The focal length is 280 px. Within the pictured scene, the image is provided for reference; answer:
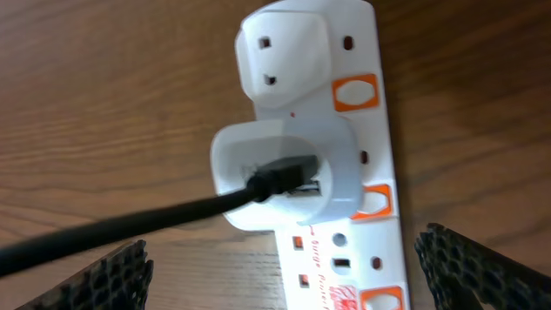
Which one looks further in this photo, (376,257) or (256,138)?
(376,257)

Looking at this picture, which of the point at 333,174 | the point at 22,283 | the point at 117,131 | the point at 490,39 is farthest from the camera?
the point at 22,283

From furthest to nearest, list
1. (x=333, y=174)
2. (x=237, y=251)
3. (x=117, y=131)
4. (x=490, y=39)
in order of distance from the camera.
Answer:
(x=117, y=131), (x=237, y=251), (x=490, y=39), (x=333, y=174)

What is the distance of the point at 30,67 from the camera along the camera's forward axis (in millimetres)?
245

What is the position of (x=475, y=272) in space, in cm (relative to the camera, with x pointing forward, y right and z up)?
(6.8, 4.8, -2.9)

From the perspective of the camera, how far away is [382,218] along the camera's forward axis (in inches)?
5.59

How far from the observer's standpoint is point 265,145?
0.117 metres

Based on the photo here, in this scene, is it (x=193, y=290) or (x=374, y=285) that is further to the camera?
(x=193, y=290)

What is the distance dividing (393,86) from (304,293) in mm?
122

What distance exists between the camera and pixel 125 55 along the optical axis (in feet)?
0.680

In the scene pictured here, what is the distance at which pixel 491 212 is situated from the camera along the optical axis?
0.468 feet

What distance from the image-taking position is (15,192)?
0.283 metres

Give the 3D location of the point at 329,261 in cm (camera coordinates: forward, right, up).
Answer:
(14.9, 2.8, -5.6)

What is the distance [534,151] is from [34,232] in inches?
15.94

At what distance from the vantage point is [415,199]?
0.154 metres

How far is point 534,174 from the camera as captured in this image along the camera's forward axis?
0.443ft

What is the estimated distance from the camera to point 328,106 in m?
0.138

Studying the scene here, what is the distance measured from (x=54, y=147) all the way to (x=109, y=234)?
26.3 centimetres

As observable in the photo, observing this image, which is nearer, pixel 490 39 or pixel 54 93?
pixel 490 39

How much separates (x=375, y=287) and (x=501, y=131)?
0.099m

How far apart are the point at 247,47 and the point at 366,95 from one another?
6.4 cm

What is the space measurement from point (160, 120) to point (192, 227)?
8.3 cm

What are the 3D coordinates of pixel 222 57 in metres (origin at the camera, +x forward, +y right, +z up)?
(0.180, -0.034, 0.063)
